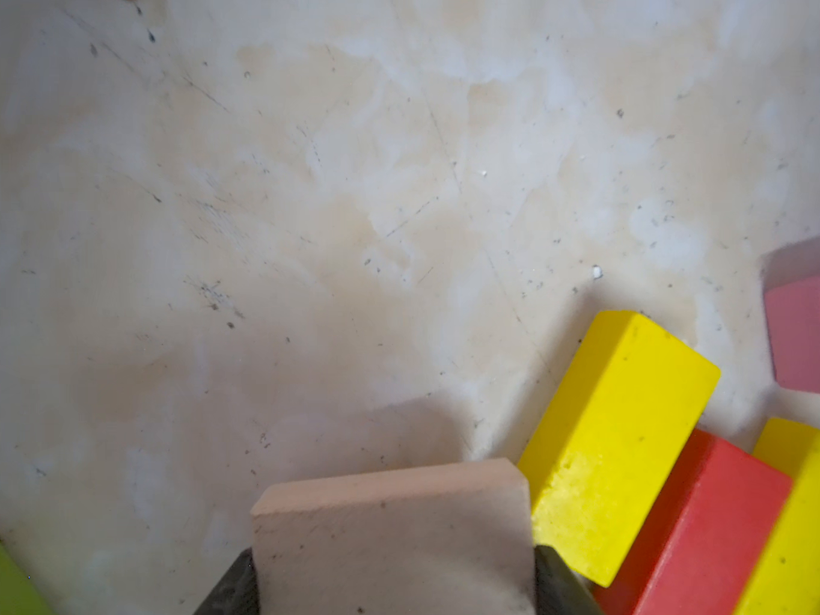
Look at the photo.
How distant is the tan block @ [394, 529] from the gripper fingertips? Distance from the claw tips to the tan block @ [394, 529] is estimated at 22 millimeters.
